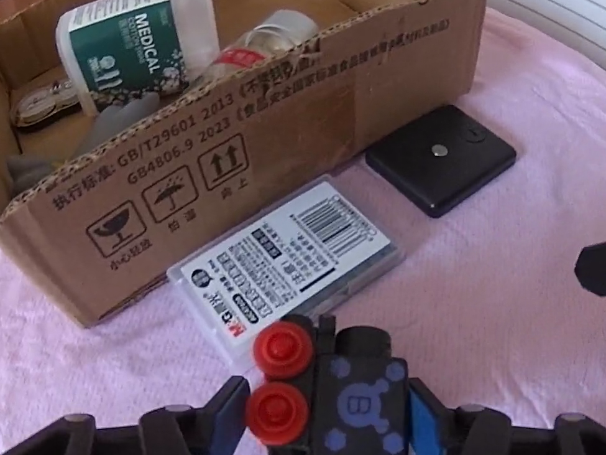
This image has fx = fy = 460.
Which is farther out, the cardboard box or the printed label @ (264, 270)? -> The printed label.
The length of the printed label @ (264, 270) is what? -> 3.0 inches.
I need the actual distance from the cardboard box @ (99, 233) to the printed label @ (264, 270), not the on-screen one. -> 2.6 inches.
